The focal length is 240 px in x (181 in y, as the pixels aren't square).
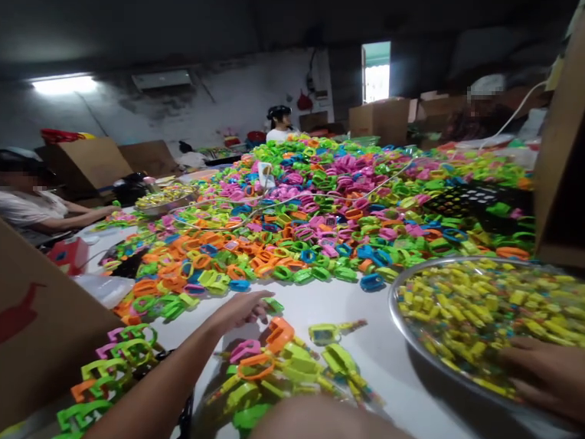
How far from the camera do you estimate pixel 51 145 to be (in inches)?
92.02

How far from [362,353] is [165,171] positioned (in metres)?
5.29

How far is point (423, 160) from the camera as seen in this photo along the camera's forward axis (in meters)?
0.99

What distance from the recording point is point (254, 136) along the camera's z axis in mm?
5462

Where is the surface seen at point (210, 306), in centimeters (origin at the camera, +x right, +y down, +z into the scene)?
(-21.7, 30.4, 60.9)

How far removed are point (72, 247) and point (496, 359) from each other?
1.48 m

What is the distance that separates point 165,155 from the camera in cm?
451.3

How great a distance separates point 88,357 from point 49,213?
6.140 feet

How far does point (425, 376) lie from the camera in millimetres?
352

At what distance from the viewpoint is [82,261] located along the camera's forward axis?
3.249 feet

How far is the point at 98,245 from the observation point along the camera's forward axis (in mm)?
1174

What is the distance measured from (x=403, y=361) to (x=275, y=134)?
2845mm

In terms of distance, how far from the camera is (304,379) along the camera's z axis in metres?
0.35

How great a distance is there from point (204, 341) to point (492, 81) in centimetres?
245.2

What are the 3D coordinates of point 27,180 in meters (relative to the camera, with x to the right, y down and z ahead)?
(-1.707, -0.324, 1.537)

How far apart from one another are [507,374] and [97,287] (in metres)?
0.87

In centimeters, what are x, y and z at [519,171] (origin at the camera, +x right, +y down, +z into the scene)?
(84.1, -23.3, 92.8)

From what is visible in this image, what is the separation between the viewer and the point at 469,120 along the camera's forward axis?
75.78 inches
